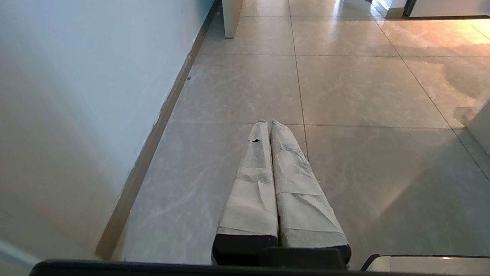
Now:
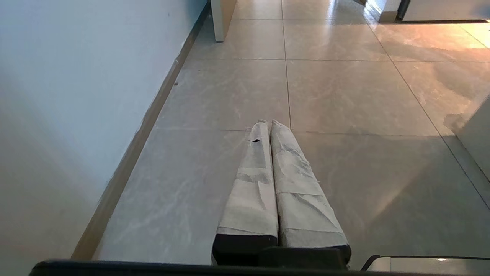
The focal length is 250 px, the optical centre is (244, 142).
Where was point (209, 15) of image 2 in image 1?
[218, 12]
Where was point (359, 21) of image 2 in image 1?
[366, 18]
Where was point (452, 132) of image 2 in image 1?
[462, 124]
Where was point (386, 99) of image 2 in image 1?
[396, 93]
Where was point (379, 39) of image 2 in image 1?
[387, 35]
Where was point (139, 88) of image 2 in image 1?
[157, 81]
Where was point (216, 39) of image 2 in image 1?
[226, 35]
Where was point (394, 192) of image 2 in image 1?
[406, 181]
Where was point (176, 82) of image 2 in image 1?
[189, 77]
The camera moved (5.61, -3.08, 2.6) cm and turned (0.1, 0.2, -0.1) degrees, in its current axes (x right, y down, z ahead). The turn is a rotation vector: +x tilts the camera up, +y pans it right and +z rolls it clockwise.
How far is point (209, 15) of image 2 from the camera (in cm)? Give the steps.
Match in image 1: (218, 12)
Lens distortion: small
Without the rotation = (218, 12) rotated by (-0.1, -0.2, 0.1) degrees = (217, 12)
Shift in x = 217 - 209 = 8 px, too small to triangulate
Depth by eye ≈ 195.3 cm
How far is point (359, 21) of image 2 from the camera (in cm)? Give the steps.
Match in image 1: (366, 18)
Lens distortion: small
Without the rotation = (366, 18) rotated by (-0.1, -0.2, 0.1) degrees = (365, 19)
Shift in x = 365 - 359 = 6 px, too small to triangulate
Depth by eye ≈ 181.5 cm
